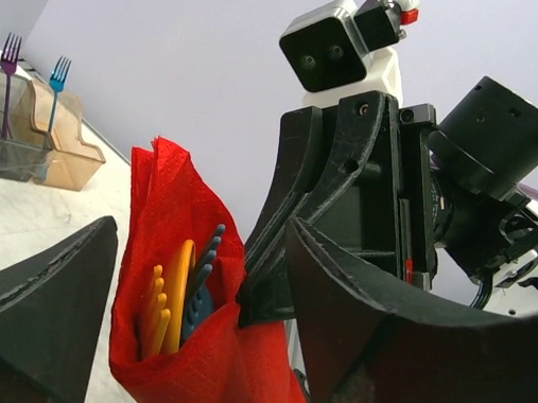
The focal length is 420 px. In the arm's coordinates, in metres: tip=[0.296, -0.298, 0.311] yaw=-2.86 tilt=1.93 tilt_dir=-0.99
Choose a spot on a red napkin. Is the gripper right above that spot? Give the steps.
Red napkin: at (230, 378)
Where the gripper would land: (201, 224)
Error right in the picture ≈ 0.027 m
Error up in the picture ≈ -0.038 m
Picture right, in the arm's axes = (cos(yaw), sin(yaw)) = (cos(-2.86), sin(-2.86)) = (-0.961, -0.278)
Picture up, in the arm's axes = (-sin(yaw), cos(yaw)) = (0.278, -0.961)
Move = error right * picture right + error up * picture up = 0.027 * (-0.961, -0.278) + (-0.038) * (0.278, -0.961) = (-0.037, 0.029) m
Target = tip + move = (0.296, -0.298) + (-0.037, 0.029) = (0.259, -0.269) m
Length of the move = sqrt((-0.037)^2 + 0.029^2) = 0.047 m
Lined up (within 0.02 m)? 0.047 >= 0.02, so no
